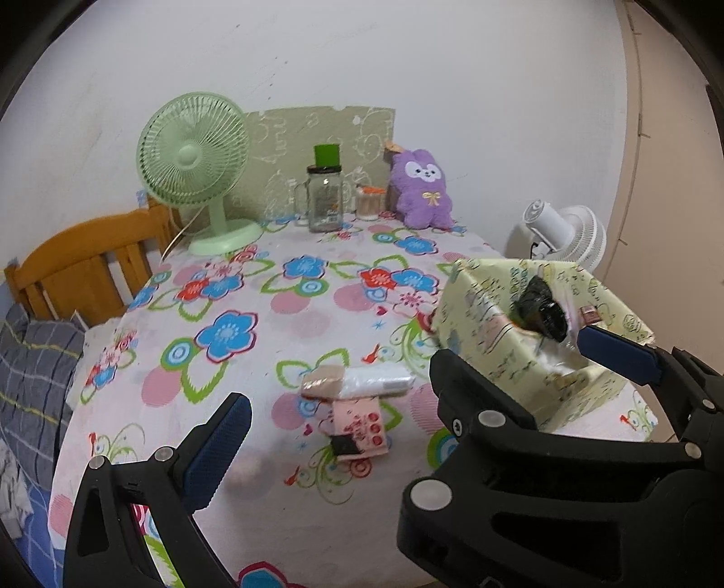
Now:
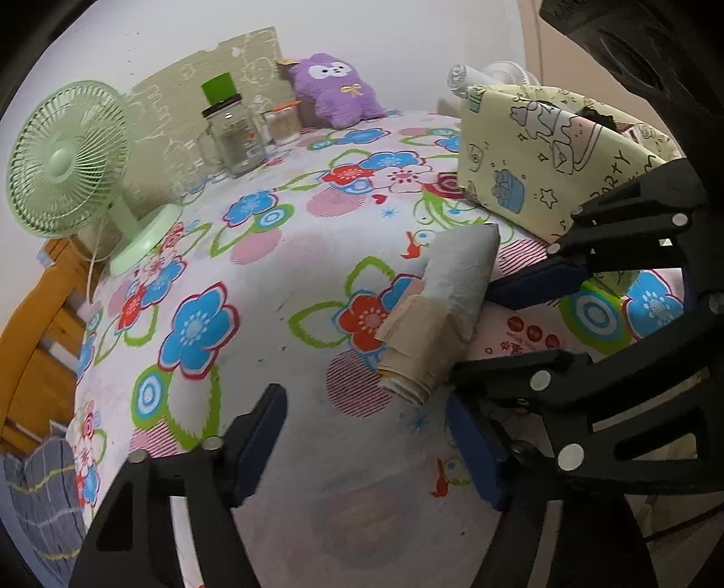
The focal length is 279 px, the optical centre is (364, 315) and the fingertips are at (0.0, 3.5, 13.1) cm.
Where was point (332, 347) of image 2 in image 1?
[289, 387]
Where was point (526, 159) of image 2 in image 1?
[466, 330]
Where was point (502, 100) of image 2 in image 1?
[465, 282]
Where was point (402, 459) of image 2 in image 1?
[283, 456]
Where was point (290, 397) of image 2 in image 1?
[254, 399]
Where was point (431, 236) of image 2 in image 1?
[389, 354]
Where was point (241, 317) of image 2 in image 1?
[256, 343]
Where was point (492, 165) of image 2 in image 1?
[451, 324]
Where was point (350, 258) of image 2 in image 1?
[333, 344]
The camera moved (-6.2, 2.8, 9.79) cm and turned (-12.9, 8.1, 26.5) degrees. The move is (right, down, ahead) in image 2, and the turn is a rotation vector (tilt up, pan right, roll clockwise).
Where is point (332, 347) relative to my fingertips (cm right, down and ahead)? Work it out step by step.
Match in image 1: (289, 387)
Lens distortion: small
With the camera's turn undone = (289, 387) rotated by (12.9, -8.1, -26.5) degrees = (277, 361)
Shift in x = 277 - 332 = -55 px
Pixels from centre = 277 - 364 = -87 px
Depth = (focal length * move right - pixels from centre * move ahead) / shift = (279 * (-6.2) - (-87) * 9.79) / (-55) = (-1729.8 - (-851.73)) / (-55) = -878.07 / (-55) = 16.0 cm
Right of the camera = (x - centre x) * depth / focal length = (332 - 364) * 16.0 / 279 = -1.8 cm
Down from the camera = (y - centre y) * depth / focal length = (347 - 315) * 16.0 / 279 = 1.8 cm
From the fingertips = (right, down, depth) - fingertips = (-1.8, 1.8, 16.0) - (0.0, 3.5, 13.1) = (-1.8, -1.7, 2.9) cm
Would the fingertips close on that exact spot? no
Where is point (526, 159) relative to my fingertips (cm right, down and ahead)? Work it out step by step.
Match in image 1: (466, 330)
Lens distortion: too large to triangulate
Depth ~ 13.1 cm
Right of the camera ~ 10.0 cm
Down from the camera ~ -9.7 cm
From the fingertips = (right, down, depth) - fingertips = (10.0, -9.7, 13.1) - (0.0, 3.5, 13.1) = (10.0, -13.2, 0.0) cm
Would the fingertips close on that exact spot? no
